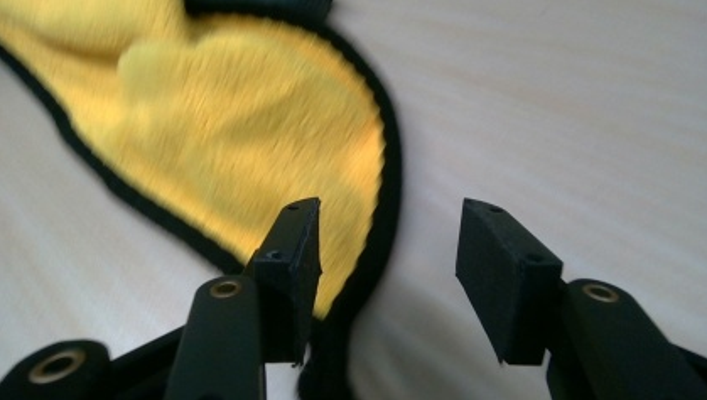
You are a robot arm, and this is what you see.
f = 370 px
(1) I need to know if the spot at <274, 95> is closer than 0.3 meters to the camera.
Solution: yes
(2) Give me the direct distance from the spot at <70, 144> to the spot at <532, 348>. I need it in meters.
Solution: 0.211 meters
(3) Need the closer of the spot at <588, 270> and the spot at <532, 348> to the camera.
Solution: the spot at <532, 348>
